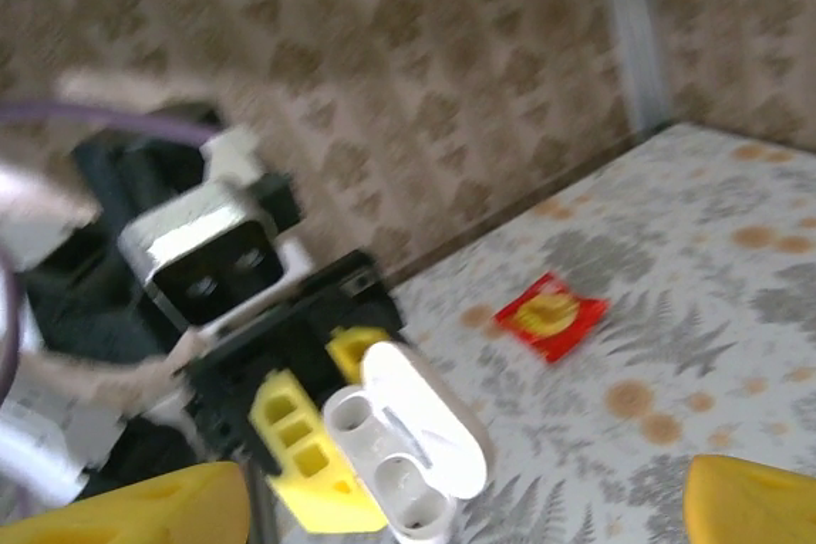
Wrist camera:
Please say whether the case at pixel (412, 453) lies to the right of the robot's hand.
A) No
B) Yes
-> A) No
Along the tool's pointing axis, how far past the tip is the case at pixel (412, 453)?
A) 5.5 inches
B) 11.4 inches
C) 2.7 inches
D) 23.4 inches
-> C) 2.7 inches
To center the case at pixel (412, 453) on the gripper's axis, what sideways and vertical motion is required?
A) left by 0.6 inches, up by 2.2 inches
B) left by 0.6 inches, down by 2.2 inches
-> B) left by 0.6 inches, down by 2.2 inches
